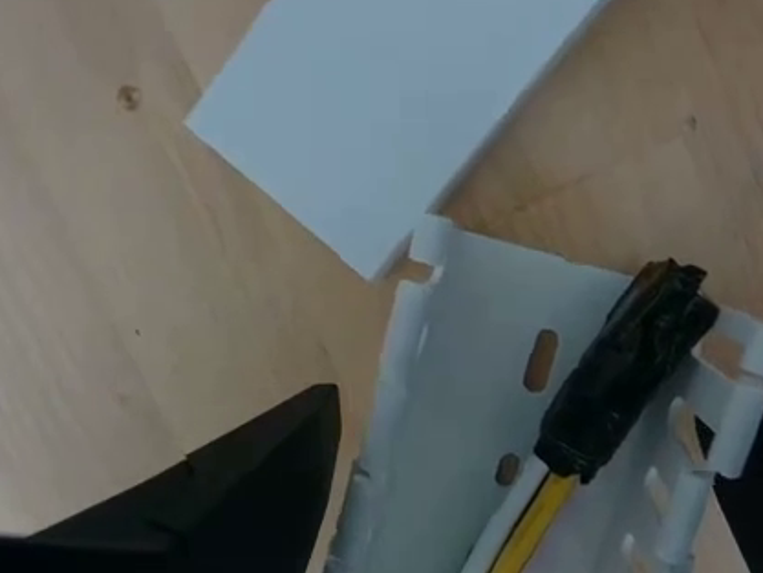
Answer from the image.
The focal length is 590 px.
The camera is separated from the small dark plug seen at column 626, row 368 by 10 cm.
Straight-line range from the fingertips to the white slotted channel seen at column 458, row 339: 2 cm.
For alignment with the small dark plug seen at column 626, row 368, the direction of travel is right.
